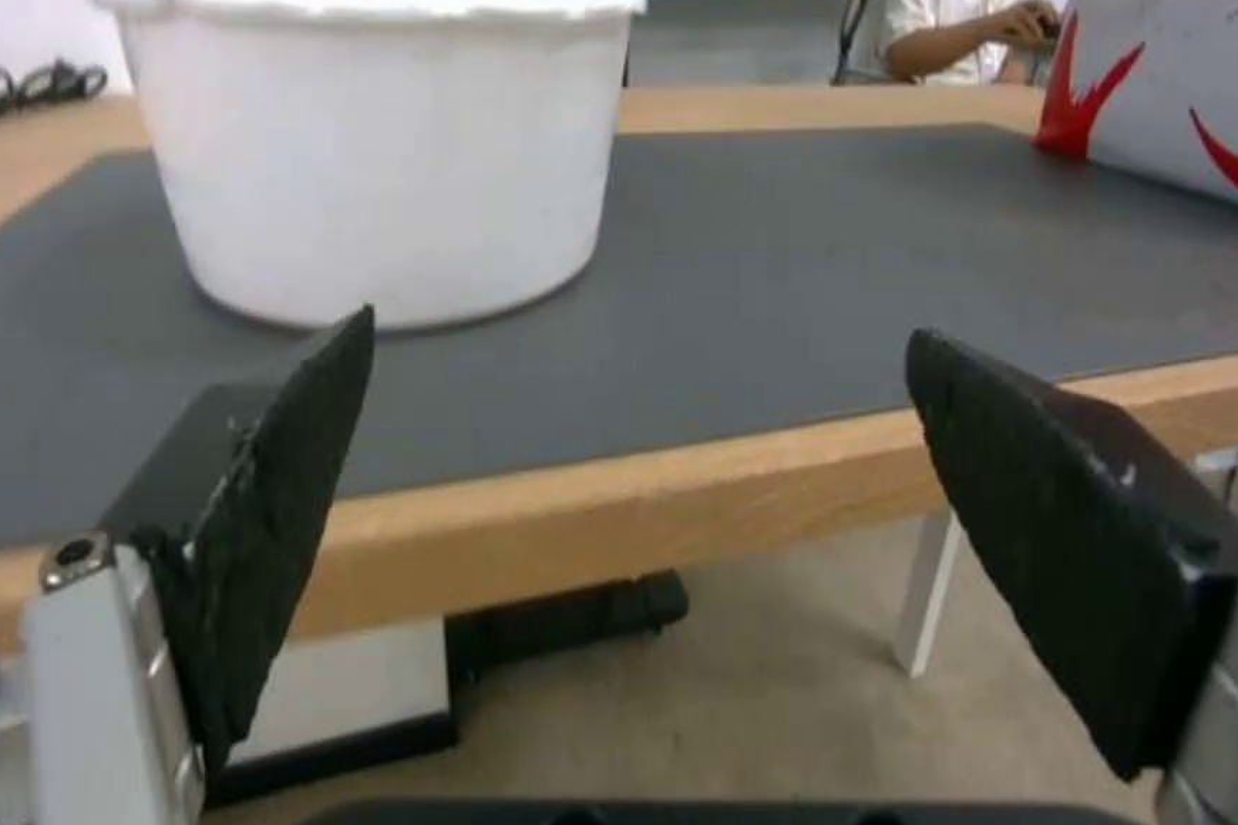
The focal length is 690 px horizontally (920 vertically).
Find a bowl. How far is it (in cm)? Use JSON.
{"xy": [372, 135], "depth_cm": 22.3}
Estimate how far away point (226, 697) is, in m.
0.083
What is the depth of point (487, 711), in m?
1.113
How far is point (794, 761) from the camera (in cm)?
106.2
